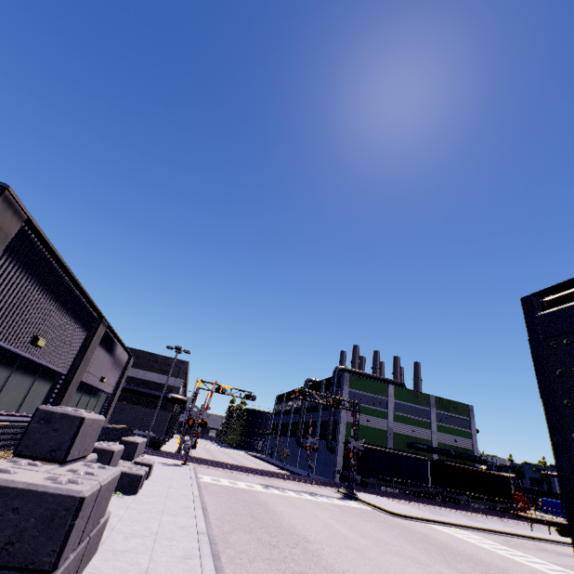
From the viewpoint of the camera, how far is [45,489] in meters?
4.41

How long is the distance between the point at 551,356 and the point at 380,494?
4038 centimetres

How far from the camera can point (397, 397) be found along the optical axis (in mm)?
48300

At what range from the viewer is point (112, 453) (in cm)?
1069

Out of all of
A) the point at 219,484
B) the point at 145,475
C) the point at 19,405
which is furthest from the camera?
the point at 219,484

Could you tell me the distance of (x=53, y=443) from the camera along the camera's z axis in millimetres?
6156

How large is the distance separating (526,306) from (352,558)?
46.2 feet

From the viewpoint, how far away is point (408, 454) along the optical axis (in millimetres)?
39528

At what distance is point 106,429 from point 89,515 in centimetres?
968

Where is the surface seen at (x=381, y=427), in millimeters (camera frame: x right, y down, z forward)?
(14498, 21712, 45321)

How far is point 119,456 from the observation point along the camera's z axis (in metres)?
11.9

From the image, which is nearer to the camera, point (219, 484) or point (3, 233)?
point (3, 233)

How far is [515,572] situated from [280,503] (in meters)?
12.2

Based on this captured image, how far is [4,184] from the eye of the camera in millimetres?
5791

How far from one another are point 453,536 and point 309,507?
9760 mm

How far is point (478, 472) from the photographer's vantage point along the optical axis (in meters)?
44.7

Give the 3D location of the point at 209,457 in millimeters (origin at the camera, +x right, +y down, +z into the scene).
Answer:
(-11219, 24848, 42835)

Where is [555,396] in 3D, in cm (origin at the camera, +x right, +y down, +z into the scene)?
(110, 45, 120)

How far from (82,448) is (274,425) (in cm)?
7608

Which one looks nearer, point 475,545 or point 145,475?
point 145,475

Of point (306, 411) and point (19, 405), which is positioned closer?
point (19, 405)

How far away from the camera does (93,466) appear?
6.39 metres

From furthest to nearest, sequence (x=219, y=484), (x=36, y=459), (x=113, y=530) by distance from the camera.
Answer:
(x=219, y=484)
(x=113, y=530)
(x=36, y=459)
